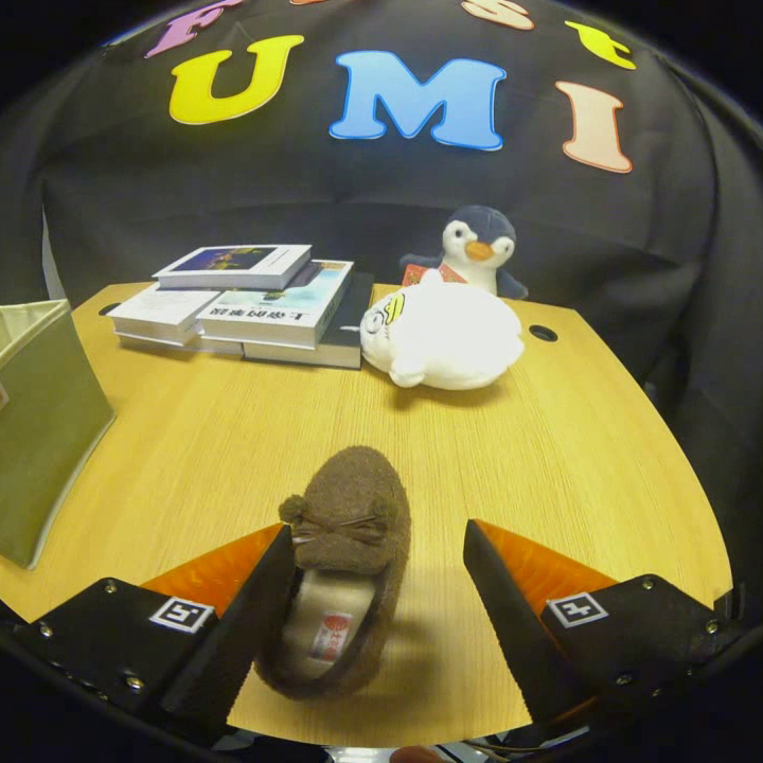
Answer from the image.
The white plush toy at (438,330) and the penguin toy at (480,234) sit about 7 inches from each other.
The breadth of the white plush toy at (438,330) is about 7 inches.
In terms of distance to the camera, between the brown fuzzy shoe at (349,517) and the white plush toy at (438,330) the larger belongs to the white plush toy.
